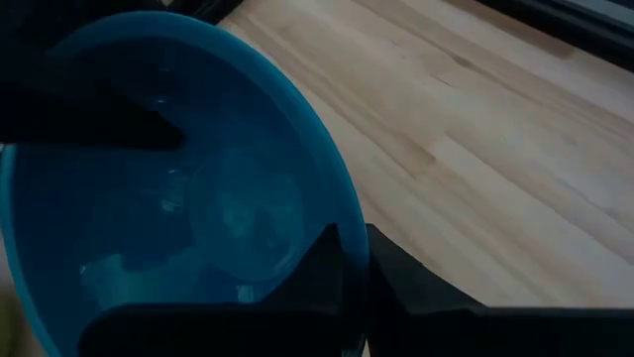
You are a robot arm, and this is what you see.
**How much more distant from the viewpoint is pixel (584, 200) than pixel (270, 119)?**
About 10.5 cm.

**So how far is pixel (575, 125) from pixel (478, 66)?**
About 9.2 cm.

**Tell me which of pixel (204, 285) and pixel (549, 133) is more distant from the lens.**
Pixel (549, 133).

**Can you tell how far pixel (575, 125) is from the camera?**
About 25.0 cm.

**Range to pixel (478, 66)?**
About 29.3 cm.

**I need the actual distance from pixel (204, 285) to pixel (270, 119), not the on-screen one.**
About 8.4 cm.

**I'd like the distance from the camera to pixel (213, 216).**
About 15.1 cm.

